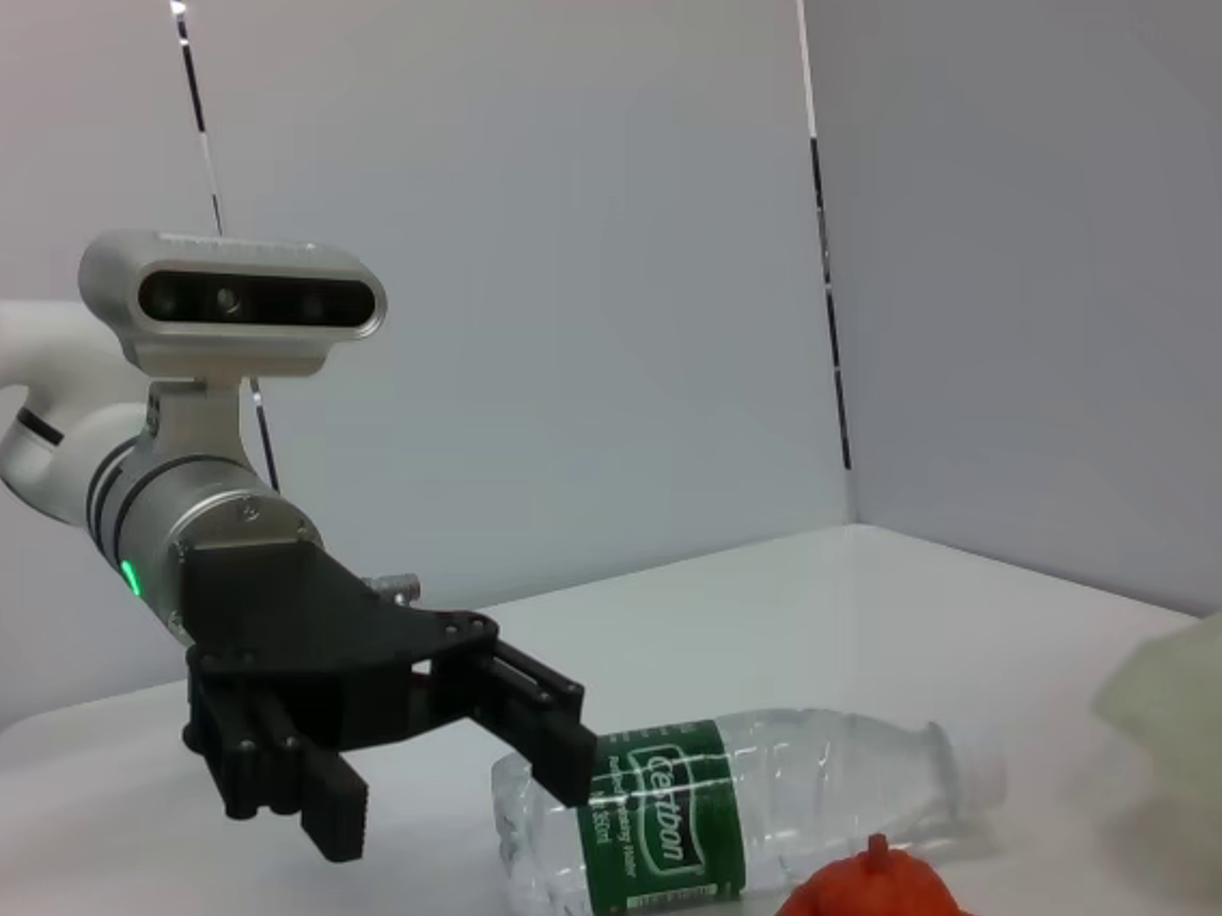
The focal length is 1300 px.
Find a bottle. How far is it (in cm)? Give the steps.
Pixel: (727, 807)
Endpoints: (501, 846), (1000, 760)
Apparent size = √((1000 - 501)² + (846 - 760)²) = 506 px
Real size ≈ 17.5 cm
Depth = focal length × real size / apparent size = 1300 × 17.5 / 506 = 45.0 cm
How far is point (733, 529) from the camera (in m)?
0.945
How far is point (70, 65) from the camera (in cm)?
78.4
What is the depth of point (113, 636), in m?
0.844
